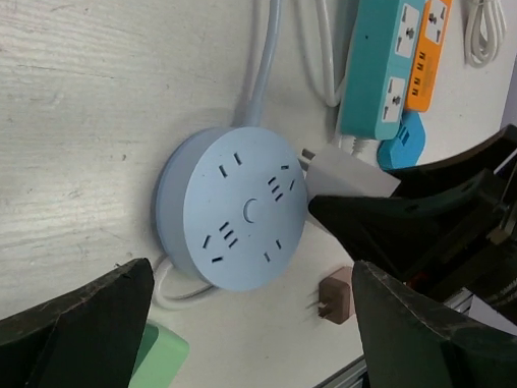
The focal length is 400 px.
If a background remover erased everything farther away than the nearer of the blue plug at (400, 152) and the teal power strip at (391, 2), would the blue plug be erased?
Yes.
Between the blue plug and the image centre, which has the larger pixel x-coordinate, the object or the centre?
The object.
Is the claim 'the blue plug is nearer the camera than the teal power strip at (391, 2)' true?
No.
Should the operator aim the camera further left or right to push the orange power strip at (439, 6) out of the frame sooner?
Left.
